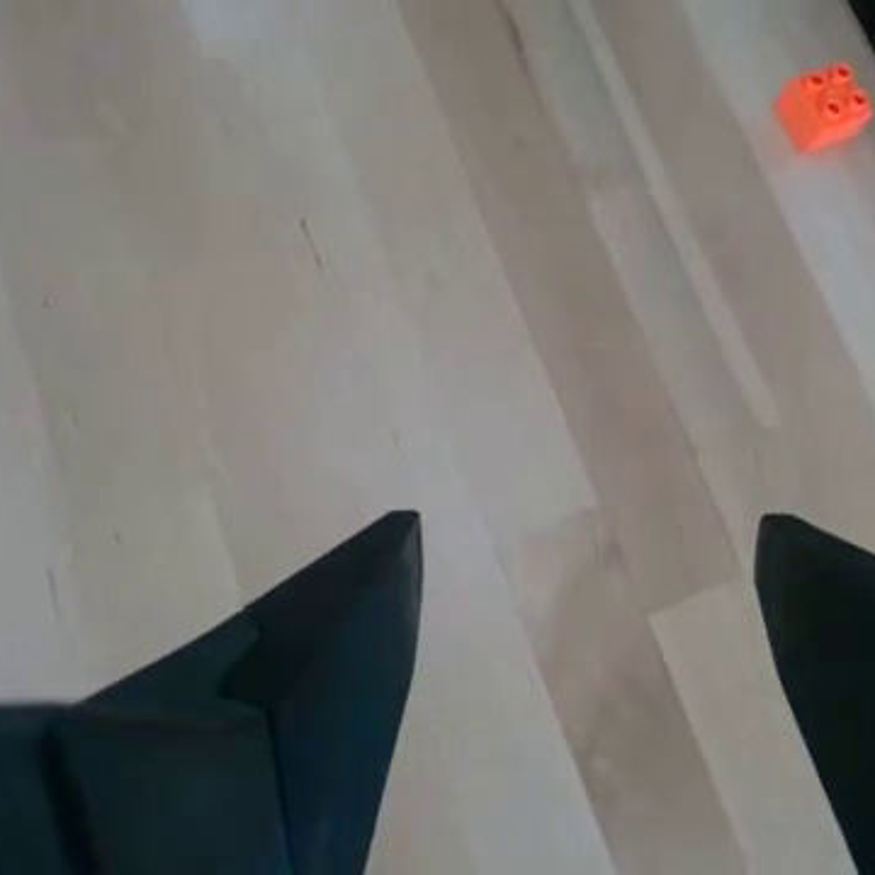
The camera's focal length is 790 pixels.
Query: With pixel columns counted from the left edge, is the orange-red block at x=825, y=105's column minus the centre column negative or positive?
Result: positive
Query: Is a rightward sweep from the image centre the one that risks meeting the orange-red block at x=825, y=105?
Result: yes
